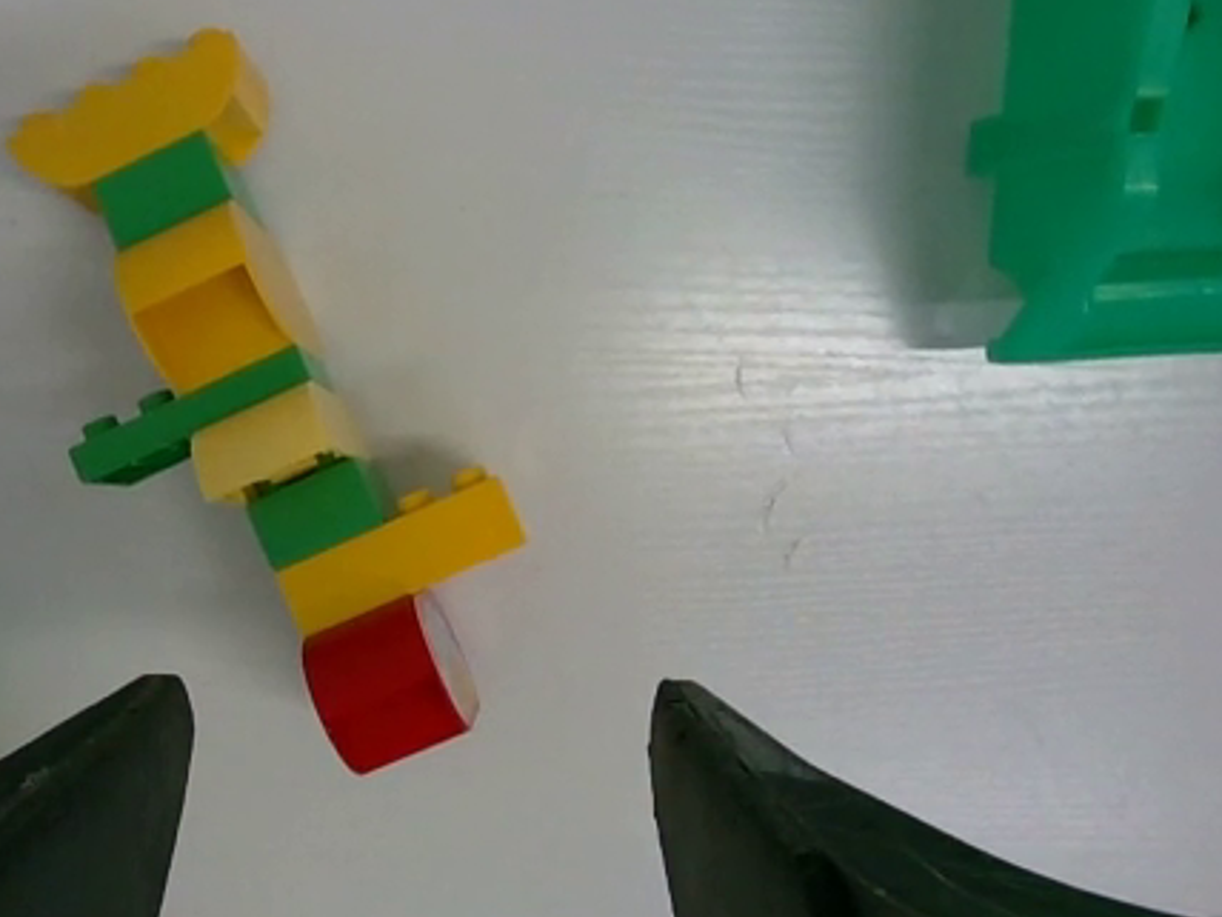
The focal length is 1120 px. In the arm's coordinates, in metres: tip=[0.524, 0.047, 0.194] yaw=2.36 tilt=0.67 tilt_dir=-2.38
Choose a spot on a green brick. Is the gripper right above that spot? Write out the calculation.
Green brick: at (332, 504)
Spot straight below the gripper: (428, 524)
Error right in the picture ≈ -0.025 m
Error up in the picture ≈ 0.005 m
Picture right, in the arm's axes = (cos(yaw), sin(yaw)) = (cos(2.36), sin(2.36)) = (-0.710, 0.704)
Picture up, in the arm's axes = (-sin(yaw), cos(yaw)) = (-0.704, -0.710)
Move = error right × picture right + error up × picture up = -0.025 × (-0.710, 0.704) + 0.005 × (-0.704, -0.710) = (0.014, -0.021) m
New position = tip + move = (0.524, 0.047) + (0.014, -0.021) = (0.538, 0.026) m
Distance to move = √(0.014² + (-0.021)²) = 0.025 m
Lined up (within 0.02 m)? 0.025 ≥ 0.02, so no
